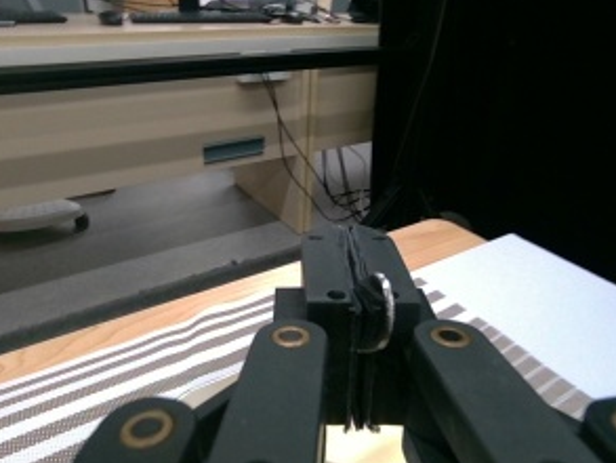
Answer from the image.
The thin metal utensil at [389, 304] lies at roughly 8.1 centimeters from the camera.
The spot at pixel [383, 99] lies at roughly 130.7 centimeters from the camera.
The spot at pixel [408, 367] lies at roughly 8.0 centimeters from the camera.
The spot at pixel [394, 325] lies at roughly 8.1 centimeters from the camera.
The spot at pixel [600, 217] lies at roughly 103.2 centimeters from the camera.
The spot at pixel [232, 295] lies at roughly 42.9 centimeters from the camera.
